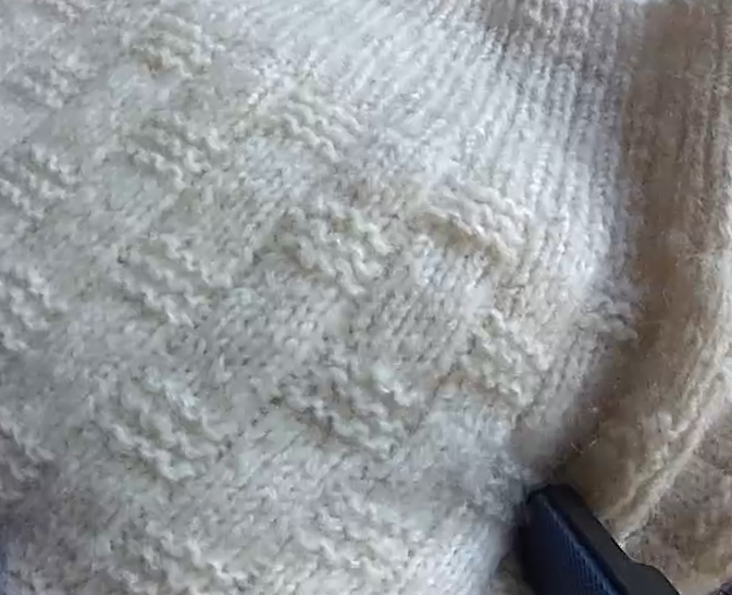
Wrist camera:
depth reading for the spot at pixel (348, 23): 135 mm
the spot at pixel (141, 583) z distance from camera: 91 mm
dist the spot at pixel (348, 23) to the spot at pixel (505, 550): 107 mm
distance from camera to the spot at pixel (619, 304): 118 mm
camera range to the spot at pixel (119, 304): 105 mm
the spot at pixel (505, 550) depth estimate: 106 mm
